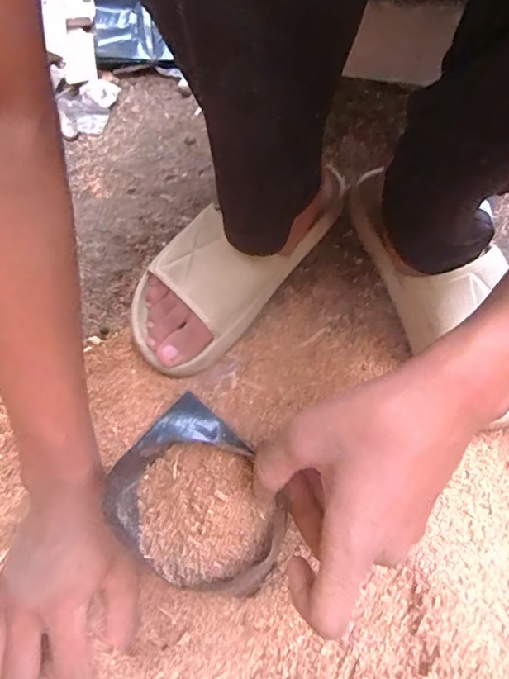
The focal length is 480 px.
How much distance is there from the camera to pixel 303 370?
43.3cm

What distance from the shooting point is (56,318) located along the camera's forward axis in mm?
299

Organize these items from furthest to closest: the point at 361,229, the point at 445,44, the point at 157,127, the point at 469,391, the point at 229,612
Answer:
the point at 157,127, the point at 361,229, the point at 445,44, the point at 229,612, the point at 469,391

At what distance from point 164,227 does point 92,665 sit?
0.39 metres

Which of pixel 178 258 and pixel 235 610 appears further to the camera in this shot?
pixel 178 258

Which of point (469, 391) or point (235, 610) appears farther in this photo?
point (235, 610)

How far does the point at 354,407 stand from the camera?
238 millimetres

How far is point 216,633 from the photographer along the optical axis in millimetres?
329

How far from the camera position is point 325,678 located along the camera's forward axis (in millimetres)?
300

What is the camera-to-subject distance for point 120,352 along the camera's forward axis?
1.493 feet

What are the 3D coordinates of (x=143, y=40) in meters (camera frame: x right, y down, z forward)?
(-0.136, -0.367, 0.592)

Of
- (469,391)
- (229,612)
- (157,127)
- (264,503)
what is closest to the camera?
(469,391)

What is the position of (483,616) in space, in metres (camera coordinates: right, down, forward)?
(0.150, 0.182, 0.317)

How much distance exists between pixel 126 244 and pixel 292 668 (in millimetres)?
403

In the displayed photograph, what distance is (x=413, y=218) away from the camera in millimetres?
426

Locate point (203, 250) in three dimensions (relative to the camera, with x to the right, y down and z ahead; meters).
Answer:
(-0.046, -0.080, 0.433)

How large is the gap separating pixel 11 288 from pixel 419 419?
23.0cm

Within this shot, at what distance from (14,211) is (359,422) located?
214 millimetres

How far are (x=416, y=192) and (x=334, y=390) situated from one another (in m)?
0.19

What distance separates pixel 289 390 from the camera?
42.0 cm

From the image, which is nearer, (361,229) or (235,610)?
(235,610)

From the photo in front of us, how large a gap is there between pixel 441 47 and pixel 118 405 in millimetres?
411

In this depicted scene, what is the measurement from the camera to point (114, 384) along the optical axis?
446mm
